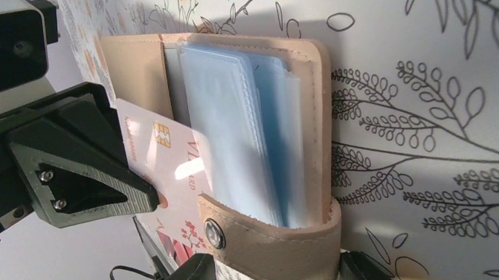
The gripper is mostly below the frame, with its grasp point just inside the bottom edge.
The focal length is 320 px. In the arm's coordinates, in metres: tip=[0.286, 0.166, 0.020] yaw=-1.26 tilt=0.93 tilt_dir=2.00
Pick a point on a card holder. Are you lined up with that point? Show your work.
Card holder: pixel (288, 257)
Spot straight below the gripper: (281, 269)
Offset right in the picture ≈ 0.008 m
Offset up in the picture ≈ 0.014 m
Picture right, in the arm's axes = (cos(yaw), sin(yaw)) = (cos(-1.26), sin(-1.26)) = (0.306, -0.952)
Picture up, in the arm's axes = (-sin(yaw), cos(yaw)) = (0.952, 0.306)
Move = offset right · picture right + offset up · picture up = 0.008 · (0.306, -0.952) + 0.014 · (0.952, 0.306) = (0.016, -0.003) m
Goal = tip + move = (0.286, 0.166) + (0.016, -0.003) = (0.302, 0.163) m
Distance to move = √(0.016² + (-0.003)²) = 0.016 m
Lined up (within 0.02 m)? 0.016 < 0.02, so yes
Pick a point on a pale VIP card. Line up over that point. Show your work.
Pale VIP card: pixel (165, 147)
Spot straight below the gripper: (281, 269)
Offset right in the picture ≈ -0.079 m
Offset up in the picture ≈ 0.011 m
Picture right, in the arm's axes = (cos(yaw), sin(yaw)) = (cos(-1.26), sin(-1.26)) = (0.306, -0.952)
Picture up, in the arm's axes = (-sin(yaw), cos(yaw)) = (0.952, 0.306)
Move = offset right · picture right + offset up · picture up = -0.079 · (0.306, -0.952) + 0.011 · (0.952, 0.306) = (-0.014, 0.079) m
Goal = tip + move = (0.286, 0.166) + (-0.014, 0.079) = (0.272, 0.245) m
Distance to move = √((-0.014)² + 0.079²) = 0.080 m
Already lined up (within 0.02 m)? 0.080 ≥ 0.02, so no
